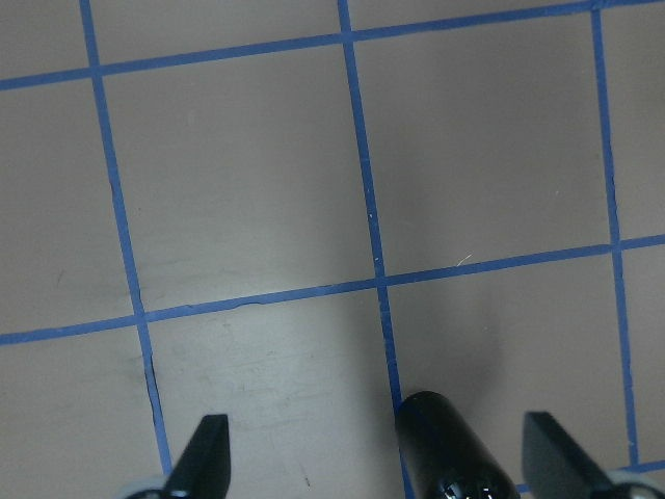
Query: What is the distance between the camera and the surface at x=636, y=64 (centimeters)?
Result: around 47.0cm
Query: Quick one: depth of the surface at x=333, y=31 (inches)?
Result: around 18.0in
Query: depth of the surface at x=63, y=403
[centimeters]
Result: around 47.8cm
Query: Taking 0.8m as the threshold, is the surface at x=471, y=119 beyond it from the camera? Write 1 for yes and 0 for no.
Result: 0
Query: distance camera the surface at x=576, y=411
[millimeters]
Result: around 496mm
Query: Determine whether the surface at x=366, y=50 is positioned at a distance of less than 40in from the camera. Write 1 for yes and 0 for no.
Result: 1
